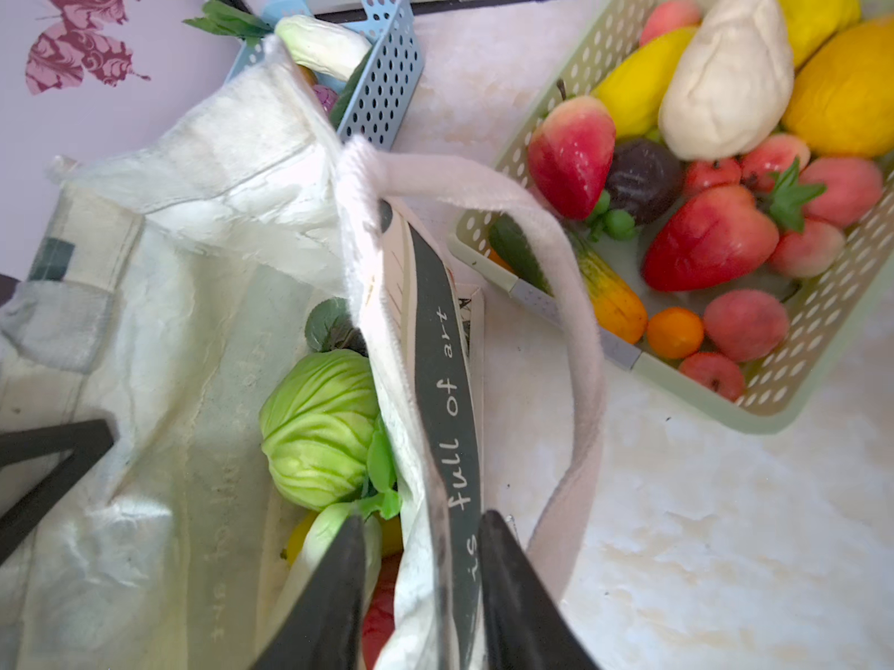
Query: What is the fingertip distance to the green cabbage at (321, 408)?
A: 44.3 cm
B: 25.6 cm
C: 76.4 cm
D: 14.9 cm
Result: D: 14.9 cm
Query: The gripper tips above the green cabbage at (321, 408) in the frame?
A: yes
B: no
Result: B: no
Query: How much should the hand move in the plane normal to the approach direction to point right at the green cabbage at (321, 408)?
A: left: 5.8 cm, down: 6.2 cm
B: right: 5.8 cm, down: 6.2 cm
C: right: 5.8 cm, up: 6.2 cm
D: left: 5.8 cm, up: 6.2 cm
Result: A: left: 5.8 cm, down: 6.2 cm
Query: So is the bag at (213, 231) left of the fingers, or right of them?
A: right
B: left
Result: B: left
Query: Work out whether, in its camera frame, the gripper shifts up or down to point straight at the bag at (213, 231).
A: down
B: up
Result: B: up
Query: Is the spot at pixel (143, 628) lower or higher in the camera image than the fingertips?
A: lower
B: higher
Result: A: lower
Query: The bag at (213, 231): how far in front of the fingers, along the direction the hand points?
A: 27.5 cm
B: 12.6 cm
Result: B: 12.6 cm
